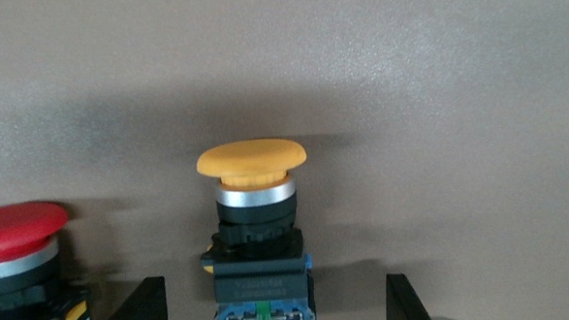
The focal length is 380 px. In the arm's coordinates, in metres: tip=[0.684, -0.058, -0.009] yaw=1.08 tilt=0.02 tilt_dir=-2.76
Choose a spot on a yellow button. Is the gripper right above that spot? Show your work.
Yellow button: pixel (252, 163)
Spot straight below the gripper: (276, 282)
Error right in the image ≈ -0.006 m
Error up in the image ≈ 0.057 m
Image right, in the arm's axes = (cos(yaw), sin(yaw)) = (cos(1.08), sin(1.08)) = (0.471, 0.882)
Image up, in the arm's axes = (-sin(yaw), cos(yaw)) = (-0.882, 0.471)
Move = error right × image right + error up × image up = -0.006 × (0.471, 0.882) + 0.057 × (-0.882, 0.471) = (-0.053, 0.022) m
Target = tip + move = (0.684, -0.058) + (-0.053, 0.022) = (0.631, -0.036) m
Length of the move = √((-0.053)² + 0.022²) = 0.057 m
Lined up (within 0.02 m)? 0.057 ≥ 0.02, so no
